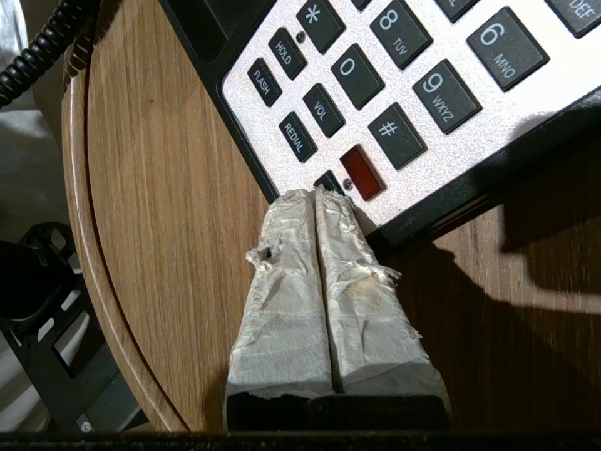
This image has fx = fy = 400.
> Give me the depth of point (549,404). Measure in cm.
13.5
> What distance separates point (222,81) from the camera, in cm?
14.7
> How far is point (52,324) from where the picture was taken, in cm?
43.9
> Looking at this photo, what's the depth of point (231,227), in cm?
19.3
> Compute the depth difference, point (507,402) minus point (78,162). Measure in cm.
-10.7
